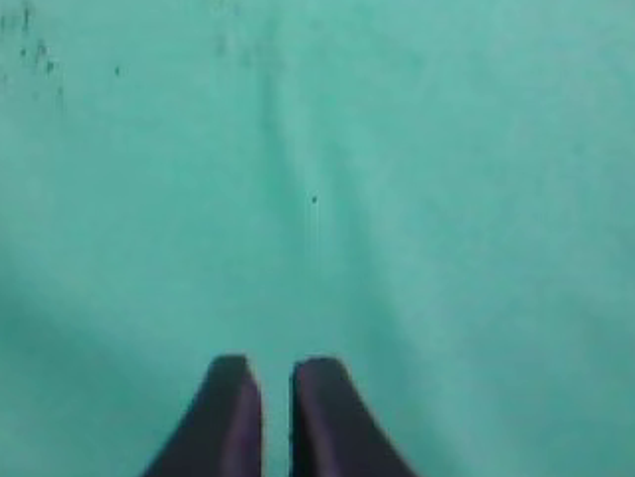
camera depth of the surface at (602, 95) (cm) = 33.4
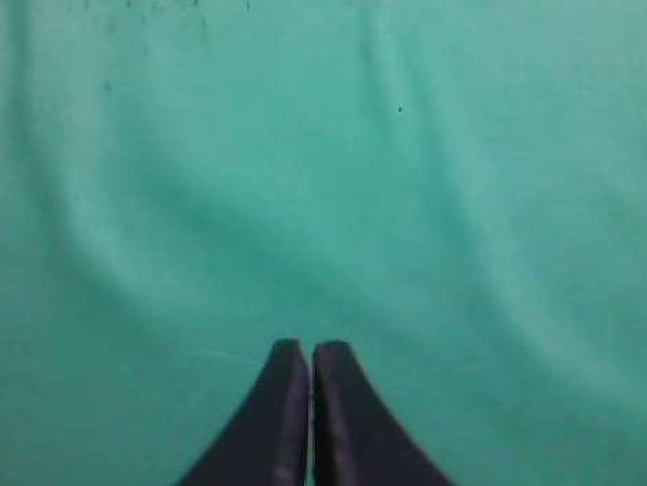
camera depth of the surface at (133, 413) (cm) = 25.6
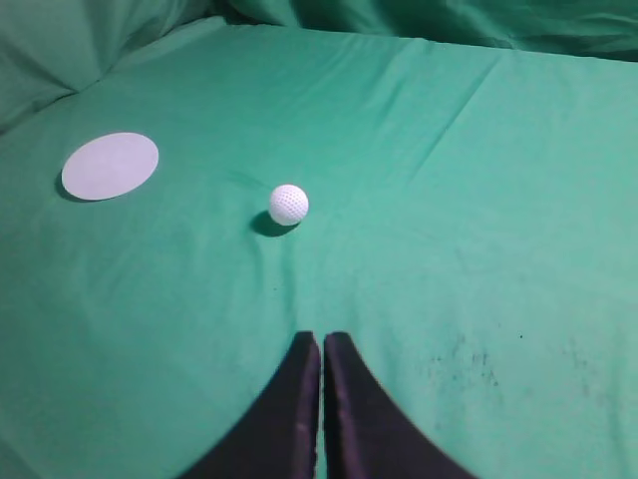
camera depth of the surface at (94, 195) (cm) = 59.8
